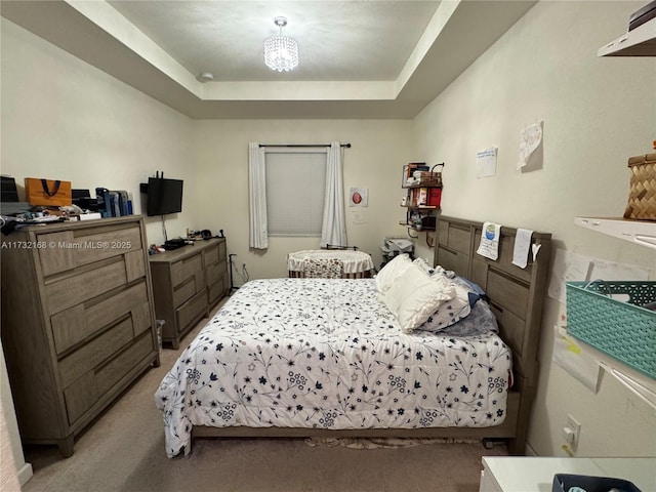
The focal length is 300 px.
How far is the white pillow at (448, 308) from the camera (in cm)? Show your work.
Endpoints: (462, 285), (428, 331)
Real span ~ 34.1 cm
Span in the image = sqrt((462 - 428)**2 + (331 - 285)**2) = 57 px
Distance from the camera = focal length * real span / span in the image = 300 * 34.1 / 57 = 179.5 cm
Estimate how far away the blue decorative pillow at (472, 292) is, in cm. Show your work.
Endpoints: (457, 275), (474, 306)
Real span ~ 23.0 cm
Span in the image = sqrt((474 - 457)**2 + (306 - 275)**2) = 35 px
Distance from the camera = focal length * real span / span in the image = 300 * 23.0 / 35 = 197.1 cm
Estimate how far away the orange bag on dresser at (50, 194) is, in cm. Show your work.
Endpoints: (24, 191), (71, 194)
Real span ~ 28.6 cm
Span in the image = sqrt((71 - 24)**2 + (194 - 191)**2) = 47 px
Distance from the camera = focal length * real span / span in the image = 300 * 28.6 / 47 = 182.6 cm
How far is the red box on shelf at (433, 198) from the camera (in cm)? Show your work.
Endpoints: (436, 187), (436, 208)
Real span ~ 21.3 cm
Span in the image = 208 - 187 = 21 px
Distance from the camera = focal length * real span / span in the image = 300 * 21.3 / 21 = 304.3 cm
